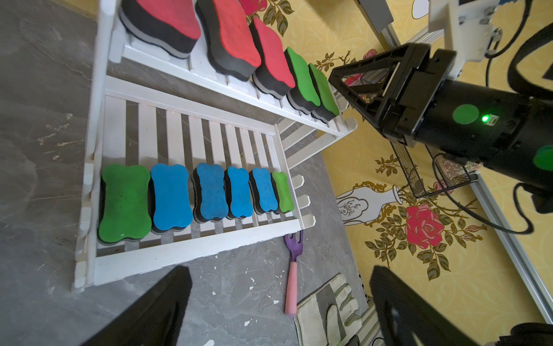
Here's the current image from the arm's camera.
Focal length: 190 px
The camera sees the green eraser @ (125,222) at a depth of 0.176 meters.
